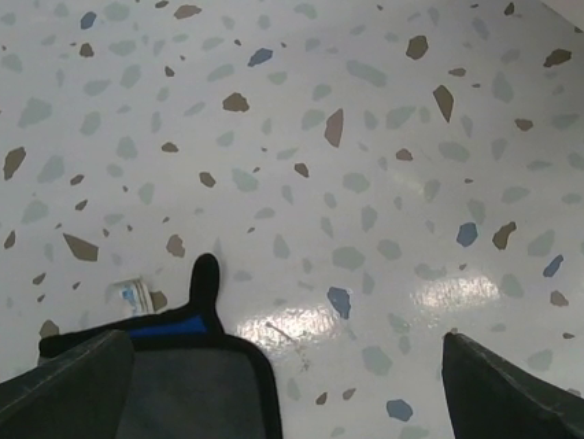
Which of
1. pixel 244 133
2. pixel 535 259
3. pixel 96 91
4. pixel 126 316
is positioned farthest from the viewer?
pixel 96 91

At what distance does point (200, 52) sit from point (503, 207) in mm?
240

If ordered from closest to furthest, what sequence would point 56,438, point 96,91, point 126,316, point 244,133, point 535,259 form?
point 56,438
point 535,259
point 126,316
point 244,133
point 96,91

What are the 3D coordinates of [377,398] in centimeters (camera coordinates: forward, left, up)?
(31.0, -5.1, -10.6)

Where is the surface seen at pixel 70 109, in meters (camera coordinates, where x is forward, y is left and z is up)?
(0.408, 0.164, 0.082)

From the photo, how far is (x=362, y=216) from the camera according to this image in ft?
1.126

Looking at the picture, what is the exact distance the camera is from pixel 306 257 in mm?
343

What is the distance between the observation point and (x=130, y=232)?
37.1 cm

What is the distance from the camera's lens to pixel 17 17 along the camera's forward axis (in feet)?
1.452

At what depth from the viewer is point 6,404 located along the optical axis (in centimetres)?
9.1

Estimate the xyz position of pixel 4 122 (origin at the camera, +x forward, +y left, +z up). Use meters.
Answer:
(0.416, 0.217, 0.073)

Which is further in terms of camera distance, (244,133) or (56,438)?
(244,133)

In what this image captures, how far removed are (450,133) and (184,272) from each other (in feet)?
0.645

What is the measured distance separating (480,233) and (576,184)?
2.62 inches

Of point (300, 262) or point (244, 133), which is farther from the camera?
point (244, 133)

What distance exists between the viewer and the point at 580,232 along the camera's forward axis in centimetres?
31.5

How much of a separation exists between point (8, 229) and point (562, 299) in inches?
14.74

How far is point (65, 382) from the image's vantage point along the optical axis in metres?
0.107

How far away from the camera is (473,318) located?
1.024 feet

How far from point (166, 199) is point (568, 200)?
0.261 meters

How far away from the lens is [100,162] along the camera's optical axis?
0.390 m

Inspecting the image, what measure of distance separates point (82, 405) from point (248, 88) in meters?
0.301

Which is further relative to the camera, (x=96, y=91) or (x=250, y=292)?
(x=96, y=91)
